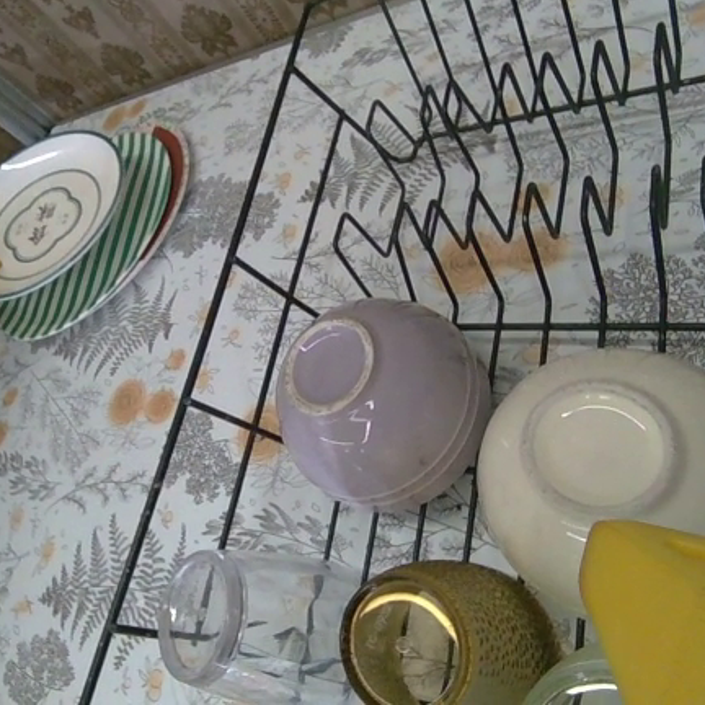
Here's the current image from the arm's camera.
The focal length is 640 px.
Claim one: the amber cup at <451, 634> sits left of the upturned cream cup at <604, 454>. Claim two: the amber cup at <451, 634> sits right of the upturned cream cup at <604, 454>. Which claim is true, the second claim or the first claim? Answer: the first claim
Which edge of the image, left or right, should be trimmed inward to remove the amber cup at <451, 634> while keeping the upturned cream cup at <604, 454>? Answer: left
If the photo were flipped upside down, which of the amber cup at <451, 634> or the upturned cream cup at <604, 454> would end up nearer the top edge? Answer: the amber cup
